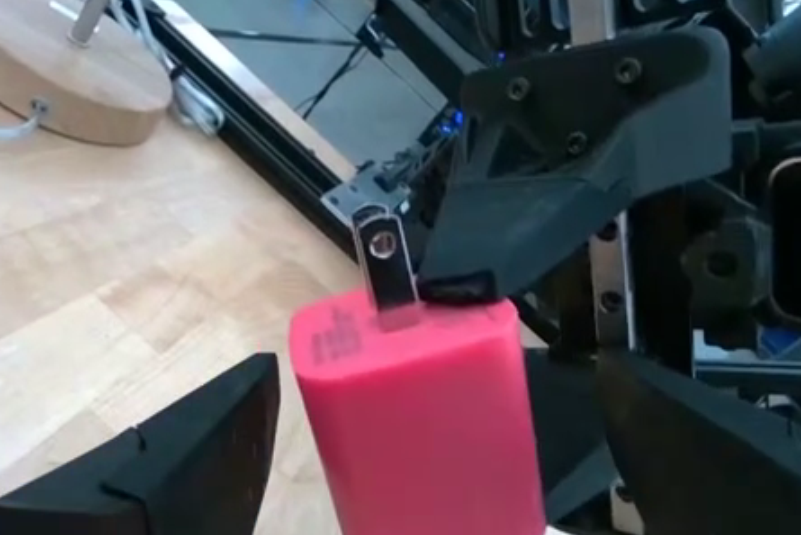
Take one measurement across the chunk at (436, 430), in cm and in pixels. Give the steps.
Real size ≈ 3.1 cm
Endpoints: (319, 447), (530, 418)
Size in the image = √((530 - 319)² + (447 - 418)²) = 213 px
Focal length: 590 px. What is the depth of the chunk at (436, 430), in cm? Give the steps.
Depth = focal length × real size / size in the image = 590 × 3.1 / 213 = 8.6 cm
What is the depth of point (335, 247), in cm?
50.3
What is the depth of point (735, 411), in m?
0.078
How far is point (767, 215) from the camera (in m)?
0.145
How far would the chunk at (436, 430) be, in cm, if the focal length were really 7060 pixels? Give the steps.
Depth = focal length × real size / size in the image = 7060 × 3.1 / 213 = 102.8 cm
